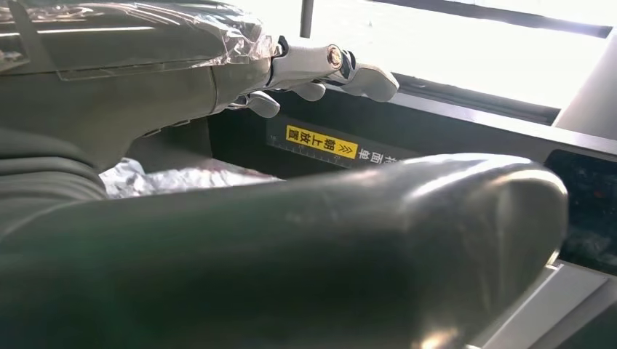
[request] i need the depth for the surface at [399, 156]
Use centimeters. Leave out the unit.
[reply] 38.6
